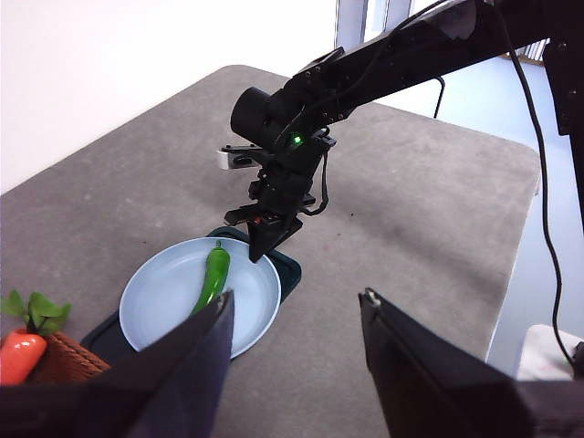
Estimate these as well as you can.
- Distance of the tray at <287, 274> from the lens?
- 59.1 centimeters
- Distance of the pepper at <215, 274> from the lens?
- 56.8 centimeters
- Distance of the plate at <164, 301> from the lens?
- 55.5 centimeters
